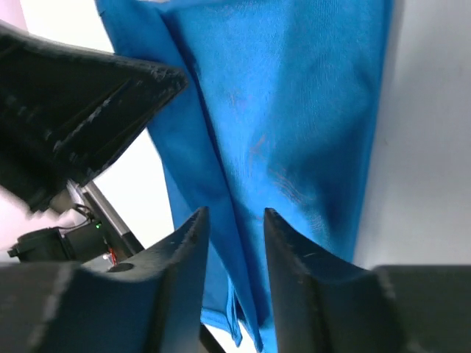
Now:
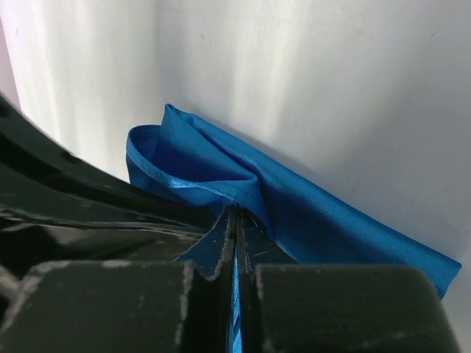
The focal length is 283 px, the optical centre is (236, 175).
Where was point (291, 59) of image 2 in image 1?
out of view
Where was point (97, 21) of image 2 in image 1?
out of view
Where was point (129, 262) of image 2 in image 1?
on the gripper
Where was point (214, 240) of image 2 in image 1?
on the gripper
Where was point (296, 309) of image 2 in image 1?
on the gripper
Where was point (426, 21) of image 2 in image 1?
out of view
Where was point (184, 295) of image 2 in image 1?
on the gripper
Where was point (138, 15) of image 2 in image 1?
out of view
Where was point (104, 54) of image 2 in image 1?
out of view
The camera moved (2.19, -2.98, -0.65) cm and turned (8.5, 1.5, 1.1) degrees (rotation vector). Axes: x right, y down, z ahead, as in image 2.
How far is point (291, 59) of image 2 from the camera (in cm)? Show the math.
Match in image 1: out of view, so can't triangulate
Estimated depth ≈ 12.1 cm
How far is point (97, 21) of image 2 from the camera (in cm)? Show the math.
Match in image 1: out of view, so can't triangulate
Estimated depth ≈ 24.0 cm
